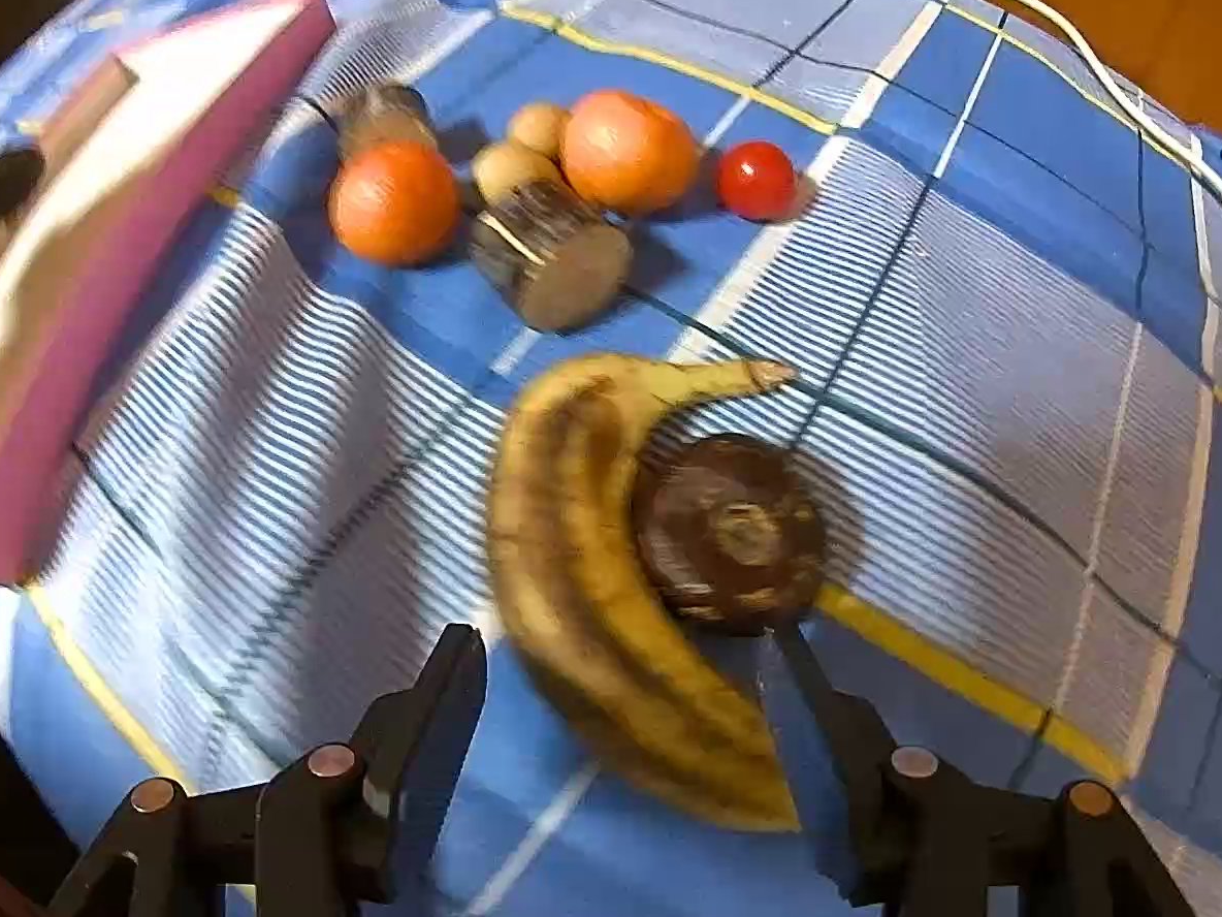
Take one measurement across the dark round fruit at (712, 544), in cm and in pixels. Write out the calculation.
Actual size ≈ 3.9 cm
Edges: (648, 577), (809, 496)
Size in the image = √((809 - 648)² + (577 - 496)²) = 180 px
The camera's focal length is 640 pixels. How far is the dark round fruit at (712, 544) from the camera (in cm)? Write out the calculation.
Distance = focal length · actual size / size in the image = 640 · 3.9 / 180 = 13.9 cm
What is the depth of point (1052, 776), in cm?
12.1
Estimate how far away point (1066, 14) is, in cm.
24.1
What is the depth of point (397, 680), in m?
0.13
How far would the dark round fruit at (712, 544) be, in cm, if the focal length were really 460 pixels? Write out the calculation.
Distance = focal length · actual size / size in the image = 460 · 3.9 / 180 = 10.0 cm
